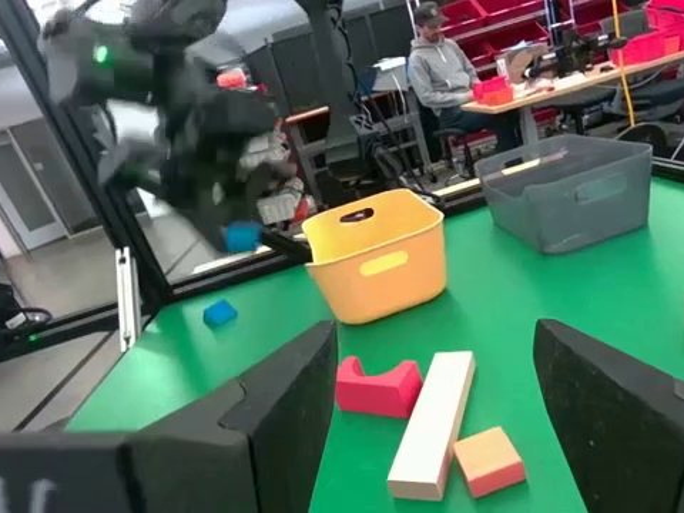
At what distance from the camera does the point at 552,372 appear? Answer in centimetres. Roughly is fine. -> 9cm
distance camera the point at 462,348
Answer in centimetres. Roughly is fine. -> 37cm
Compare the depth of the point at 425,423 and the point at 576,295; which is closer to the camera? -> The point at 425,423
